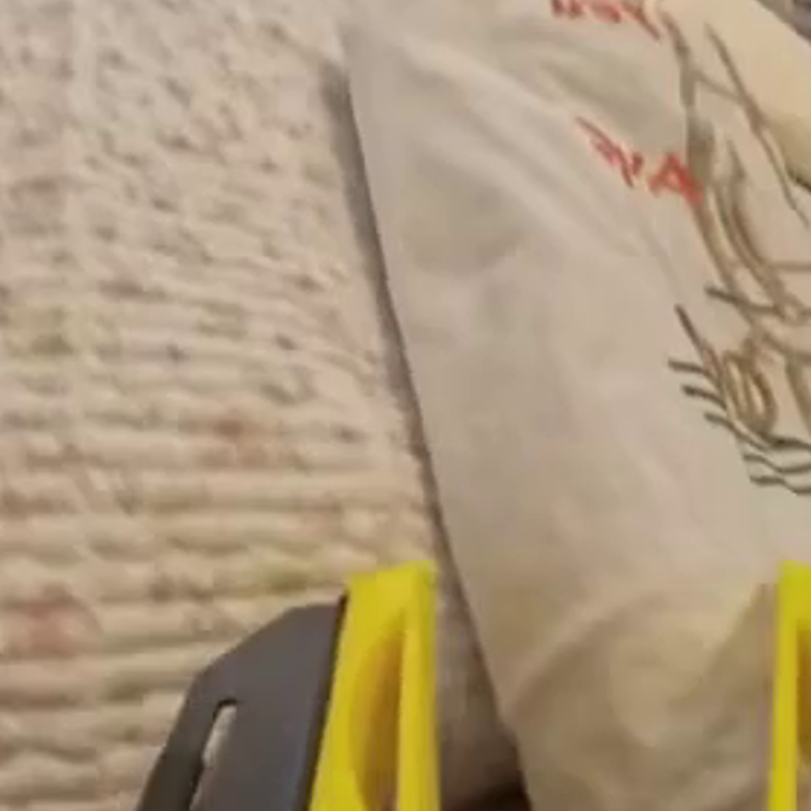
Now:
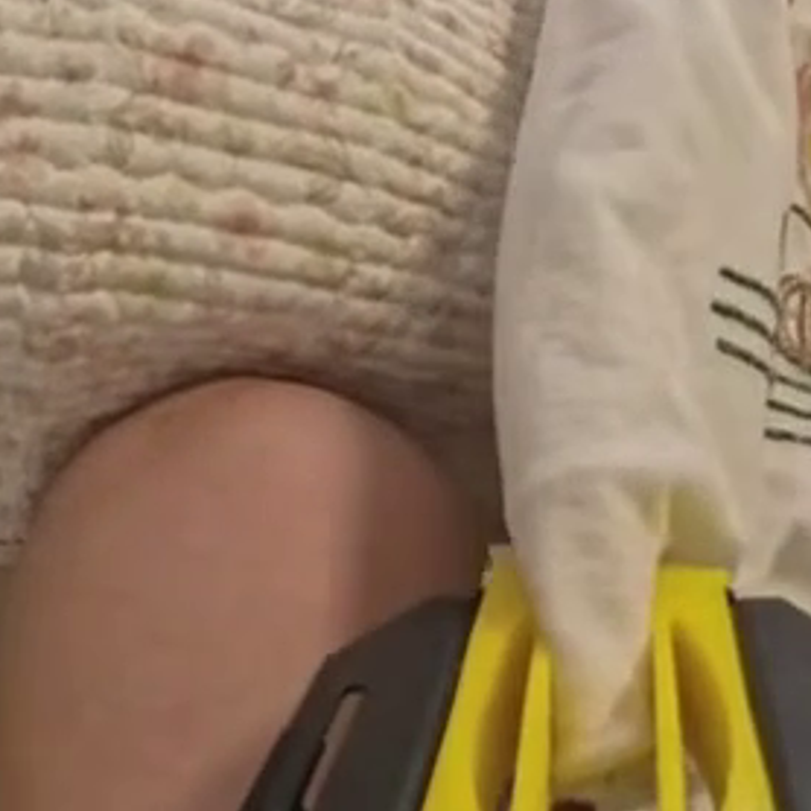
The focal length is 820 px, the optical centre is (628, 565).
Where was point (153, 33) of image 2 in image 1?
out of view
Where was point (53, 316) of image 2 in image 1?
out of view
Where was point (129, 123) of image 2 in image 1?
out of view
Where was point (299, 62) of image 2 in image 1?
out of view
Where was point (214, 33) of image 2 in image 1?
out of view
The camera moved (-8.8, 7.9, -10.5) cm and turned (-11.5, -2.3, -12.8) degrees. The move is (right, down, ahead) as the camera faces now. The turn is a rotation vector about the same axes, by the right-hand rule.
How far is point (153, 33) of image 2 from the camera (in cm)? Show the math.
Same point in image 1: out of view, so can't triangulate
Estimated depth ≈ 15.6 cm
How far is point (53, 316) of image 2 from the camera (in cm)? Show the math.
Same point in image 1: out of view, so can't triangulate
Estimated depth ≈ 16.8 cm
